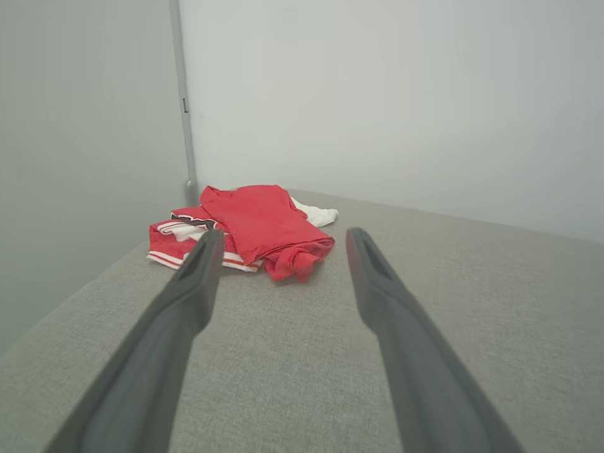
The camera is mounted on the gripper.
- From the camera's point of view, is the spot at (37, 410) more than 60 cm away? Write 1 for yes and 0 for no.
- 0
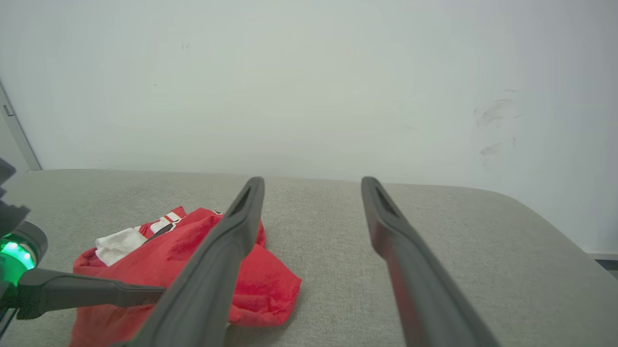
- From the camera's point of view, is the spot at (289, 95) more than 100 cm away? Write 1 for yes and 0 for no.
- 0
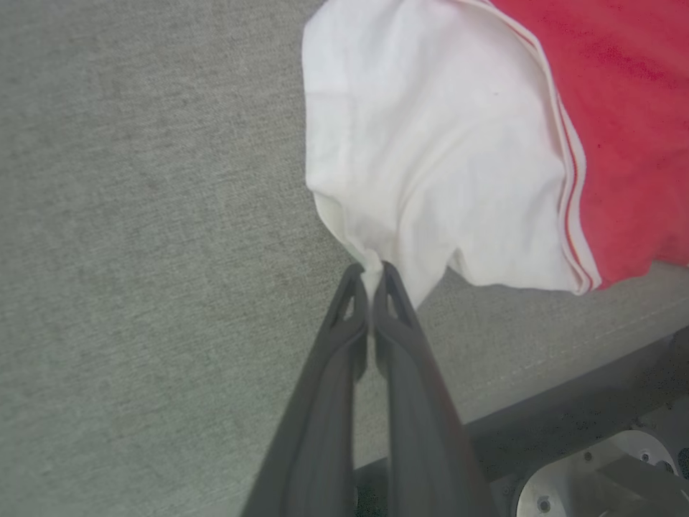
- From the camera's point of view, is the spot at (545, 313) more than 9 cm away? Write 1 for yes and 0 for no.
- 1
